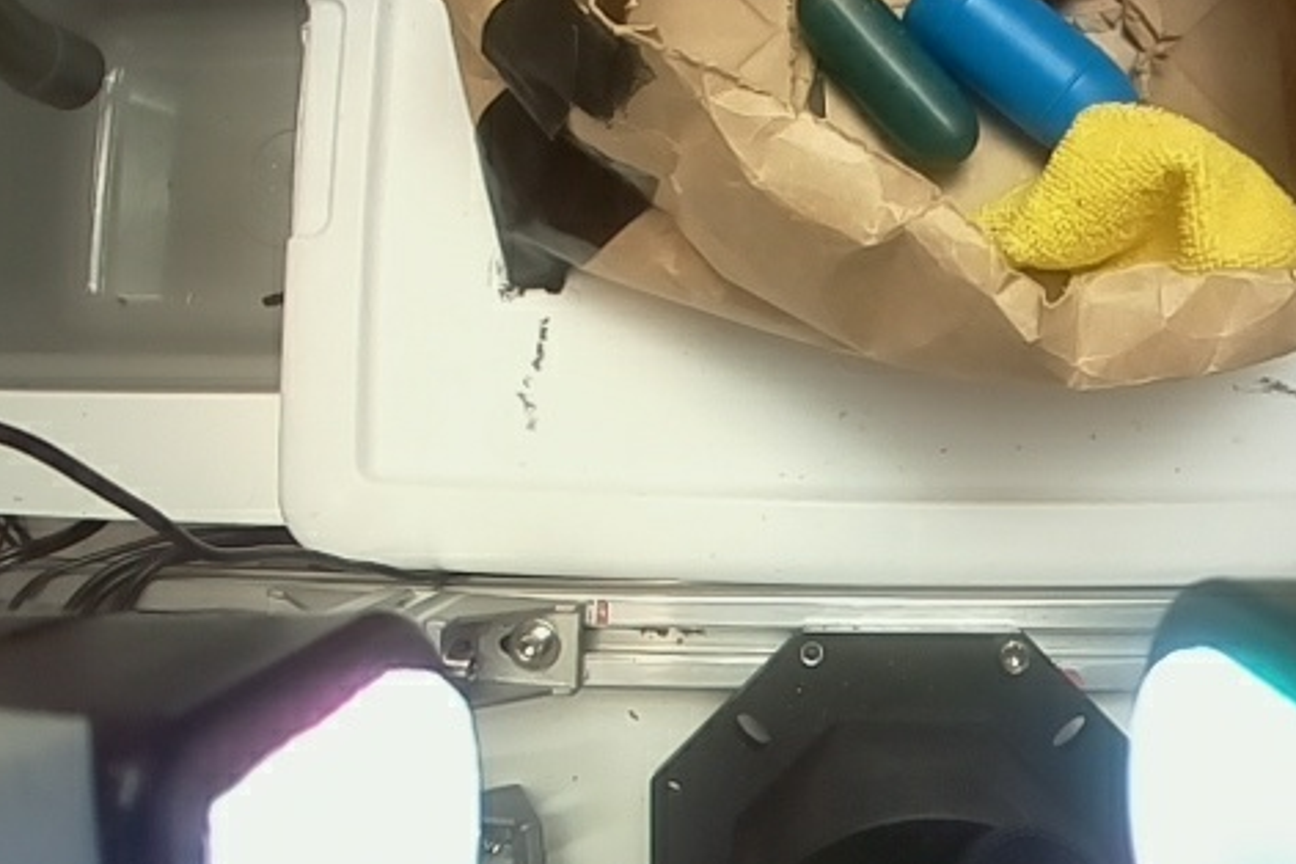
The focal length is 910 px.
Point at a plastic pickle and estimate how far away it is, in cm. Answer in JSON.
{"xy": [887, 70], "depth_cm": 27.1}
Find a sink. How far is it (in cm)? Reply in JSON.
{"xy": [108, 196], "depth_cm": 29.9}
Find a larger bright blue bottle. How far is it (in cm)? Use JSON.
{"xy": [1016, 45], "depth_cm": 26.5}
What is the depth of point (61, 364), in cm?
29.4
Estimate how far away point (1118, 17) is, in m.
0.29
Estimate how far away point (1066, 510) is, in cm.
27.9
